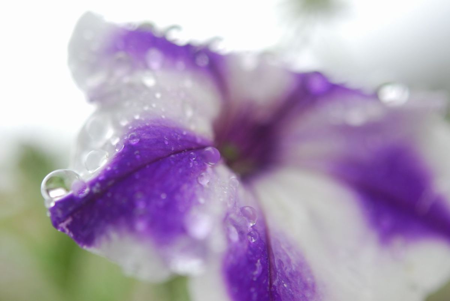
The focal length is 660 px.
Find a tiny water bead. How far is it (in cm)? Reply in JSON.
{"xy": [61, 186], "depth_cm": 6.5}
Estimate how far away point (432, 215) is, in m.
0.09
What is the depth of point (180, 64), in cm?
8.4
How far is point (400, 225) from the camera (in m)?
0.09
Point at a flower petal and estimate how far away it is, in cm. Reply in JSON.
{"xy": [148, 204], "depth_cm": 6.5}
